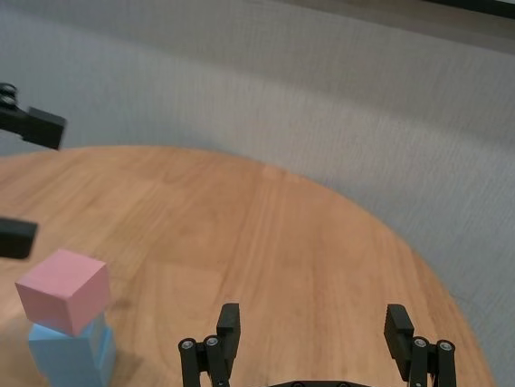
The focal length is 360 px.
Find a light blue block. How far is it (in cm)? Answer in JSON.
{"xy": [59, 353], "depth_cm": 19.6}
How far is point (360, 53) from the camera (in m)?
0.416
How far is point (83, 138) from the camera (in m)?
0.636
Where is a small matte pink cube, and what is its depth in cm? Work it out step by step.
Location: (63, 292)
Opposite edges: (50, 327), (75, 252)
Span in pixels = sqrt((75 - 50)^2 + (327 - 252)^2) = 79 px
Actual span ≈ 4.1 cm
Depth = focal length * actual span / span in pixels = 360 * 4.1 / 79 = 18.7 cm
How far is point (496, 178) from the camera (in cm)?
43.1
